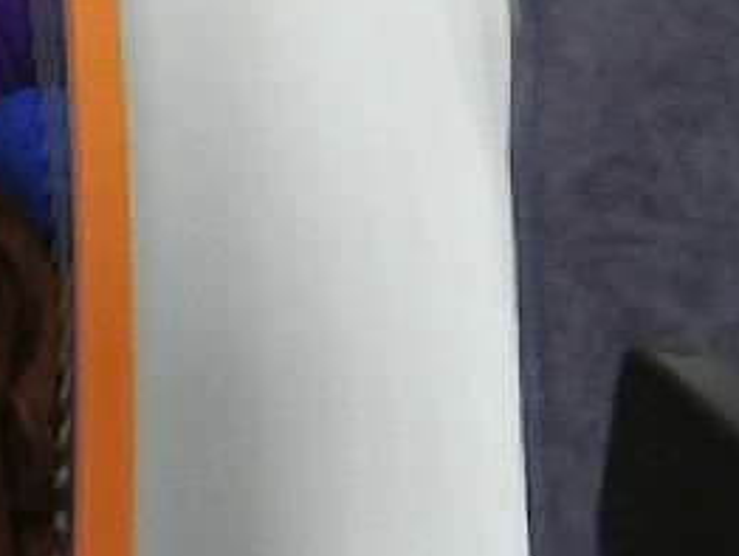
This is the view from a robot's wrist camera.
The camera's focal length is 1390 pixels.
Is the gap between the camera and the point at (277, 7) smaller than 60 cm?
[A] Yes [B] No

A

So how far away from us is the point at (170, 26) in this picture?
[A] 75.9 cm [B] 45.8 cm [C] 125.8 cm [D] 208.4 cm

B

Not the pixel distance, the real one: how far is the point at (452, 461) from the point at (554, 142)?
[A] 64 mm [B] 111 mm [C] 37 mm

B

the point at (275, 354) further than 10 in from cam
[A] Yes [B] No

A

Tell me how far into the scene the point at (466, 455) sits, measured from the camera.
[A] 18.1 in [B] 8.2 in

A

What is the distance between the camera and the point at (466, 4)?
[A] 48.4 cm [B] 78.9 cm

A

